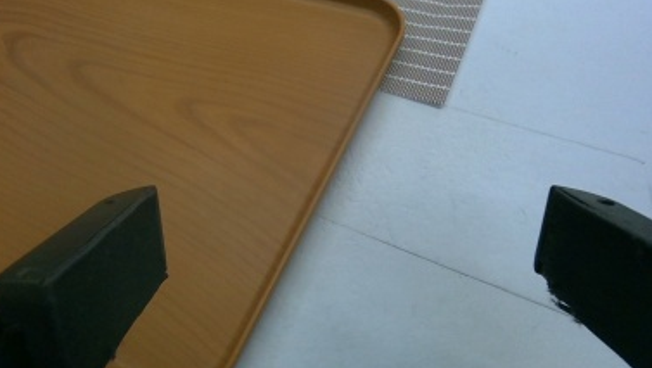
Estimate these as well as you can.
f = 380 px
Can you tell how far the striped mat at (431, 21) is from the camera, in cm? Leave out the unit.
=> 25.4
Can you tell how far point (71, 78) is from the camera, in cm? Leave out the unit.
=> 25.1
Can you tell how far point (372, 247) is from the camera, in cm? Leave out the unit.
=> 18.5
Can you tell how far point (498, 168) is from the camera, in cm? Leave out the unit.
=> 20.1
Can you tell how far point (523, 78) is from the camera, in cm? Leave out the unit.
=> 22.8
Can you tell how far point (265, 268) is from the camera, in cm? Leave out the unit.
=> 17.9
